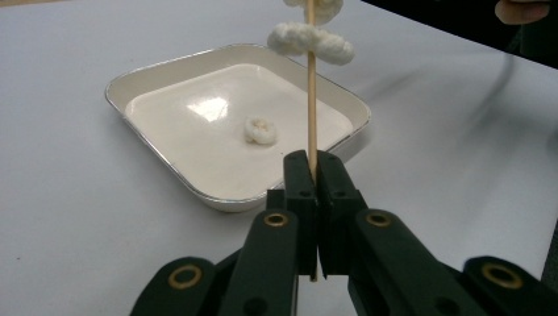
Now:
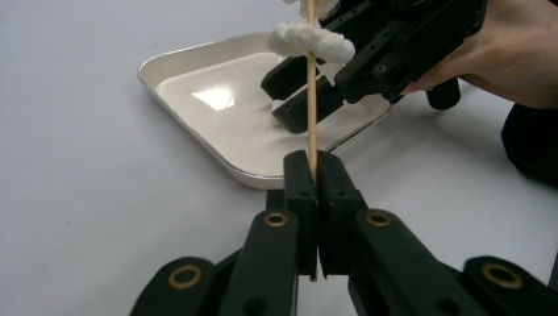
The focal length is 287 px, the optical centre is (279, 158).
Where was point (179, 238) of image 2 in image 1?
[139, 271]
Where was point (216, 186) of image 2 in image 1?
[183, 210]
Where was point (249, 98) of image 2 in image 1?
[225, 112]
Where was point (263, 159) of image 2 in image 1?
[235, 179]
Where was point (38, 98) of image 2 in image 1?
out of view
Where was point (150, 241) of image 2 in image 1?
[107, 275]
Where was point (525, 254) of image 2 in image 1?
hidden
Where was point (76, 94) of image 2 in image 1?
[42, 115]
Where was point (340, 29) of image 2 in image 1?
hidden
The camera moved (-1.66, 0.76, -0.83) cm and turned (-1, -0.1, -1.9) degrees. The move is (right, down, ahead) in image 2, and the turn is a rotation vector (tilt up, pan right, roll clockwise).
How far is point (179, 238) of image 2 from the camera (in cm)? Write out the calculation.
Same point in image 1: (139, 271)
Lens distortion: small
Without the rotation = (139, 271) rotated by (1, 0.1, 1.9) degrees = (137, 261)
Parallax in x = 137 - 179 = -42 px
Pixels from centre = 137 - 279 = -142 px
Depth = (focal length · move right - pixels from centre · move ahead) / parallax = (287 · (-1.66) - (-142) · (-0.83)) / (-42) = (-476.42 - 117.86) / (-42) = -594.28 / (-42) = 14.1 cm
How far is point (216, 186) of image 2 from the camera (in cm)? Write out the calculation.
Same point in image 1: (183, 210)
Lens distortion: small
Without the rotation = (183, 210) rotated by (1, 0.1, 1.9) degrees = (182, 202)
Parallax in x = 182 - 216 = -34 px
Pixels from centre = 182 - 279 = -97 px
Depth = (focal length · move right - pixels from centre · move ahead) / parallax = (287 · (-1.66) - (-97) · (-0.83)) / (-34) = (-476.42 - 80.51) / (-34) = -556.93 / (-34) = 16.4 cm
